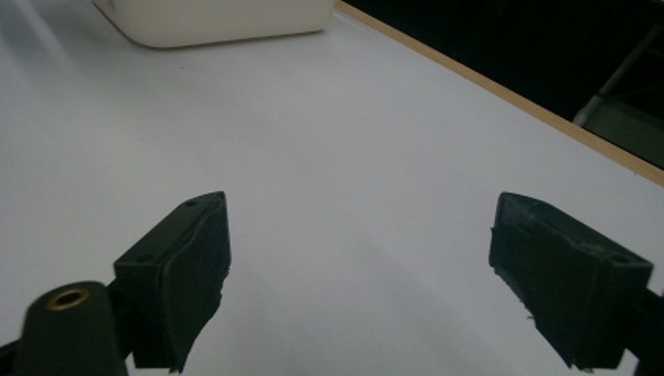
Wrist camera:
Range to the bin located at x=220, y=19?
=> The camera is 12.9 inches from the bin located at x=220, y=19.
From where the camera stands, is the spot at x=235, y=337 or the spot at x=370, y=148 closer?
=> The spot at x=235, y=337 is closer to the camera.
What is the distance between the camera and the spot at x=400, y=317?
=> I'd say 6.6 inches.
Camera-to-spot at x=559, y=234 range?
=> 2.8 inches or so.
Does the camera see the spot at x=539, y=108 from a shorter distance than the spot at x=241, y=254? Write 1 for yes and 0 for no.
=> 0
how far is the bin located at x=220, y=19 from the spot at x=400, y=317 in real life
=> They're about 12.2 inches apart.
